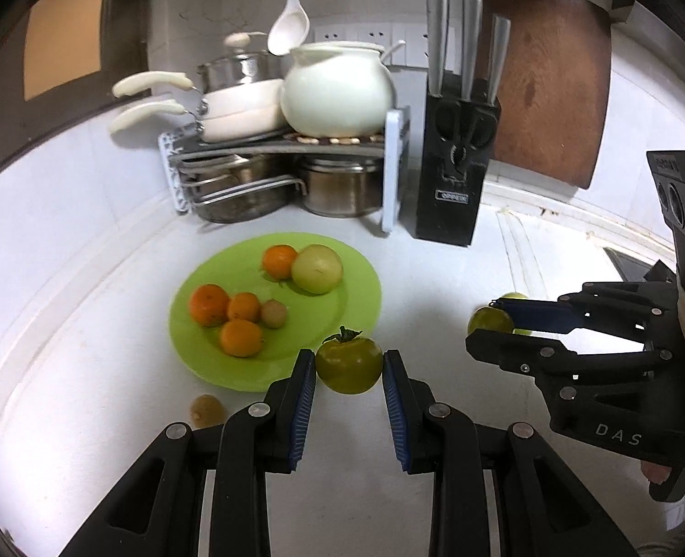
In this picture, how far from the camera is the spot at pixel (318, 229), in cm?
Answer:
The depth is 40.5 centimetres.
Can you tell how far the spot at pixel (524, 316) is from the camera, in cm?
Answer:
Its depth is about 14.0 centimetres.
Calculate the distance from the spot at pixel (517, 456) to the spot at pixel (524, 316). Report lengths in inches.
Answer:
~4.3 inches
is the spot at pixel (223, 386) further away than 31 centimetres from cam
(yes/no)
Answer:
No.
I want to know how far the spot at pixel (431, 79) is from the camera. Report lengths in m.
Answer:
I'd estimate 0.235 metres.
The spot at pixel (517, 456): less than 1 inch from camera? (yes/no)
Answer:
No.
